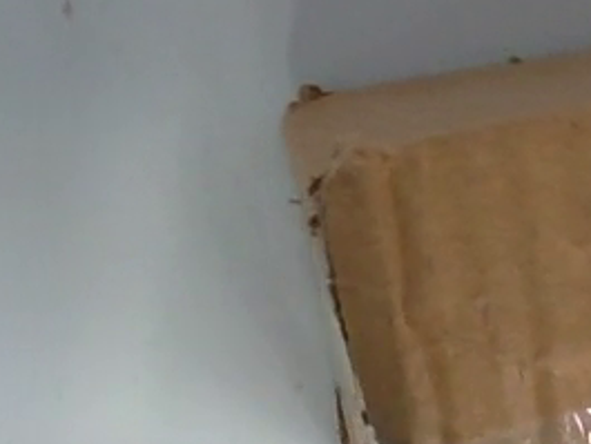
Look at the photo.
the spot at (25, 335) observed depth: 23.7 centimetres
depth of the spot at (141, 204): 23.2 centimetres
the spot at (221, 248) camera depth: 23.5 centimetres
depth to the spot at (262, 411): 24.4 centimetres
